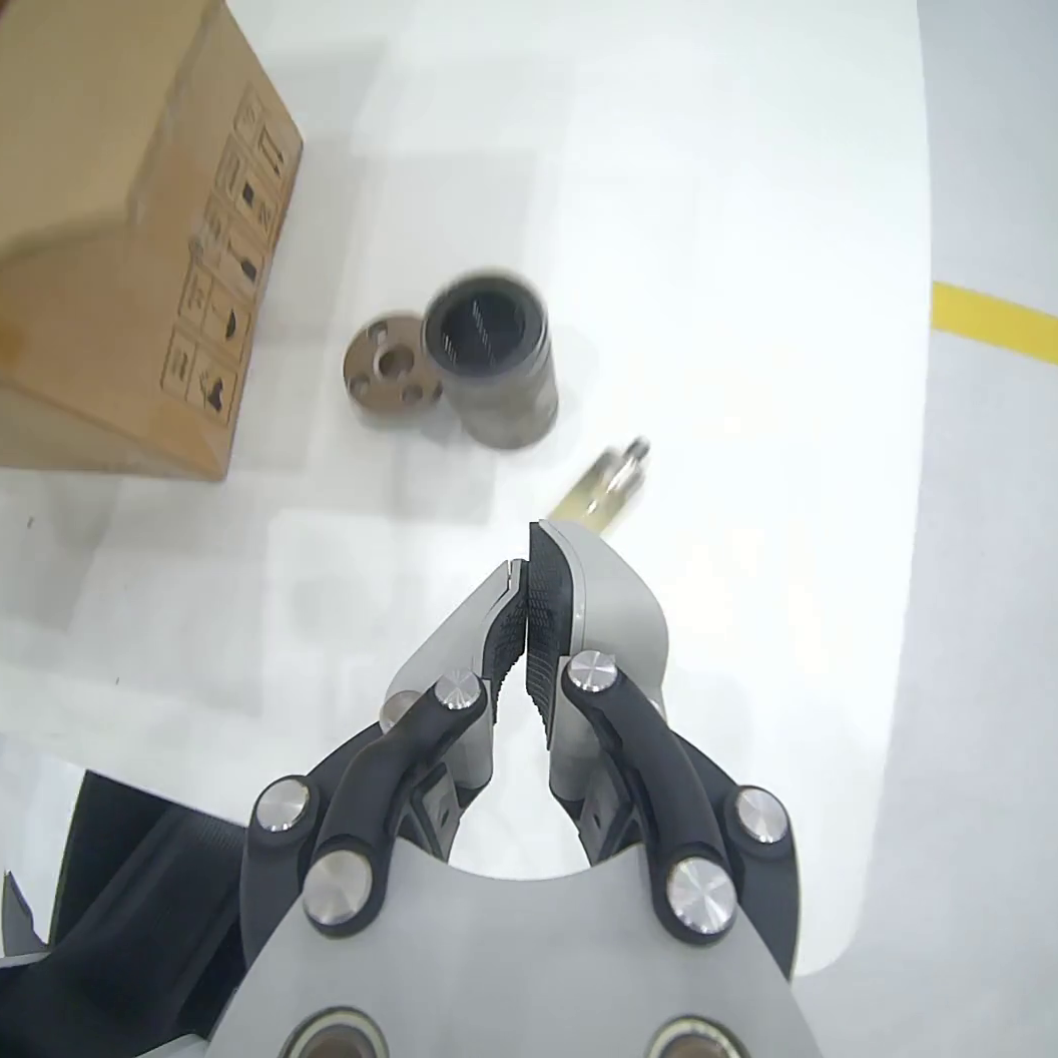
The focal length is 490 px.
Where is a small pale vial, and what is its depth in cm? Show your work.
Pixel: (606, 480)
Edges: (586, 470), (627, 504)
Size in the image = √((627 − 586)² + (504 − 470)²) = 53 px
True size ≈ 2.6 cm
Distance from the camera = focal length × true size ÷ size in the image = 490 × 2.6 ÷ 53 = 24.0 cm
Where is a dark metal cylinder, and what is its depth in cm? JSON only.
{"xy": [492, 369], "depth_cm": 19.2}
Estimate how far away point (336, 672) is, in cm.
25.8
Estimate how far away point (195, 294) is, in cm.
24.7
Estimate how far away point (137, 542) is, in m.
0.29
